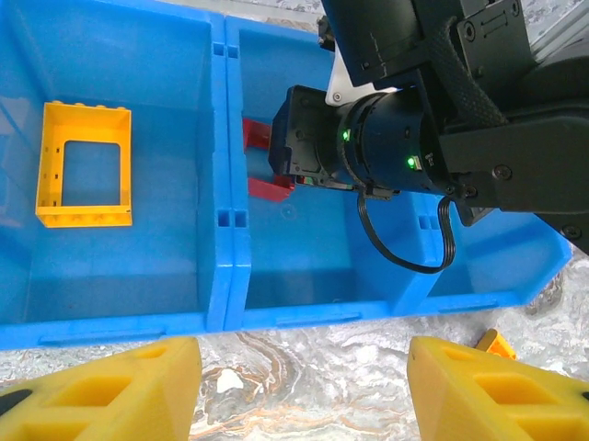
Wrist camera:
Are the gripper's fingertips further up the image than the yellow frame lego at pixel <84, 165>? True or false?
false
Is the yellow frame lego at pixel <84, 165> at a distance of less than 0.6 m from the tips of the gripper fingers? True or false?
true
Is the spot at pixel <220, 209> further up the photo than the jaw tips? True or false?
true
